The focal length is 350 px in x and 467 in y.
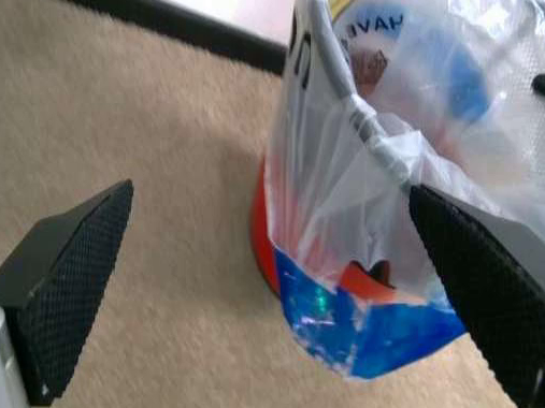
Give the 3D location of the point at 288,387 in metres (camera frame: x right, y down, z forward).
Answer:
(0.019, 0.171, 0.442)

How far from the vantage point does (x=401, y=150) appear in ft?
0.611

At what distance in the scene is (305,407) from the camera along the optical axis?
442mm

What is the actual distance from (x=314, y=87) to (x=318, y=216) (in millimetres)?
61

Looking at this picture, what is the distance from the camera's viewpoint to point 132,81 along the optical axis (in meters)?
0.501

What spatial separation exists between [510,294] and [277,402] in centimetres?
38.6

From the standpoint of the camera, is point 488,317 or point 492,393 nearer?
point 488,317

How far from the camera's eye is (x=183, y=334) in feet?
1.334

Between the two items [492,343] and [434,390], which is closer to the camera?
[492,343]

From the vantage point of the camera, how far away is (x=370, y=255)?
0.212 meters

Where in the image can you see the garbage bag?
[407,70]

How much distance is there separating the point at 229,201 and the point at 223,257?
0.063m

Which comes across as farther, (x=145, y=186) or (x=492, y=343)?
(x=145, y=186)

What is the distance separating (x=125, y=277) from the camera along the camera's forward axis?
402 millimetres

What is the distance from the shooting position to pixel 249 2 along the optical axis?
52.2 cm

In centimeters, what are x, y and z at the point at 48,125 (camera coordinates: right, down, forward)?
(-29.2, -7.7, 42.9)

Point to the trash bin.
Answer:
(268, 242)

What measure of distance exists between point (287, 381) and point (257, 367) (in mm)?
42

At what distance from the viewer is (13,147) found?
1.318 feet
